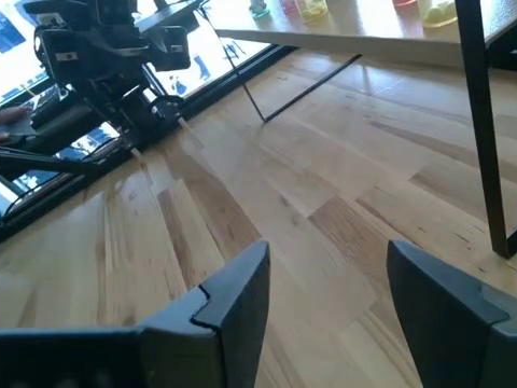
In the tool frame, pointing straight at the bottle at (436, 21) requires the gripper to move up.
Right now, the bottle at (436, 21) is 13.8 cm from the gripper tips.
